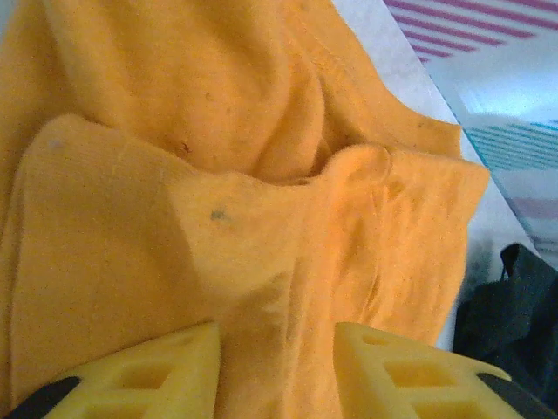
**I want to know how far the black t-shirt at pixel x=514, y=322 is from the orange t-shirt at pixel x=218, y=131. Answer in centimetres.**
~24.4 cm

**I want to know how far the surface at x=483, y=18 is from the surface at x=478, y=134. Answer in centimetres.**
~12.1 cm

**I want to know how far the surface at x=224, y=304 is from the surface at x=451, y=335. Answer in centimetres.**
~22.8 cm

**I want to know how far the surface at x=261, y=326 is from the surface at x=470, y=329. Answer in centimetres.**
~21.8 cm

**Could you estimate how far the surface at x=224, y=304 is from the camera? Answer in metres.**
Roughly 0.084 m.

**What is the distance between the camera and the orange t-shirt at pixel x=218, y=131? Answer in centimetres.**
Around 9.3 cm.

